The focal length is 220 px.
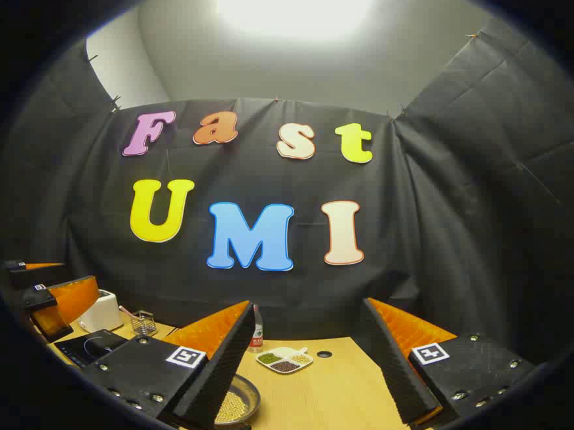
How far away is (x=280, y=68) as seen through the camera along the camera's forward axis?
5.784 ft

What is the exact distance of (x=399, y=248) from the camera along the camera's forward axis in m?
0.77

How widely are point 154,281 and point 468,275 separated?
3.913 feet

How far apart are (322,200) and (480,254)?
0.68m

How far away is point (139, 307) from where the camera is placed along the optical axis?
0.70 metres

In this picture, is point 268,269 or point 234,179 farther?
point 234,179

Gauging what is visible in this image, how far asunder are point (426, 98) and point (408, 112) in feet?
0.59

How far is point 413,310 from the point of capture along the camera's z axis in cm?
61.6

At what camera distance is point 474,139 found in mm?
461

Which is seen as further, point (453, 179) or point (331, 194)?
point (331, 194)

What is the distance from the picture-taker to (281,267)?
808 mm

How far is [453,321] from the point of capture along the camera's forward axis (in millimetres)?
437

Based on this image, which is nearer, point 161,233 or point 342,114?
point 161,233

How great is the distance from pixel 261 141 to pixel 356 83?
66.74 inches

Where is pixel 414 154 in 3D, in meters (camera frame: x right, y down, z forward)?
(0.599, -0.330, 0.831)

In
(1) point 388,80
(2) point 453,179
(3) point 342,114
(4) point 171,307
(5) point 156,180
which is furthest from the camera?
(1) point 388,80

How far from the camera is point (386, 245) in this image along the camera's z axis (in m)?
0.81

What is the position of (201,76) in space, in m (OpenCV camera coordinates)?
(-1.098, -1.913, 1.897)

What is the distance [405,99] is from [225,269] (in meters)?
2.58

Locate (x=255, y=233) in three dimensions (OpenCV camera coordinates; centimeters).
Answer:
(-13.1, 8.5, 85.3)

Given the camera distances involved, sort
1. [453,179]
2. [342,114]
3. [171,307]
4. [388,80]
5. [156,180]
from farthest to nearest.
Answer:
[388,80] → [342,114] → [156,180] → [171,307] → [453,179]

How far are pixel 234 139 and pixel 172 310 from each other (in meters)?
0.95

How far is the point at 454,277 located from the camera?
0.50 meters
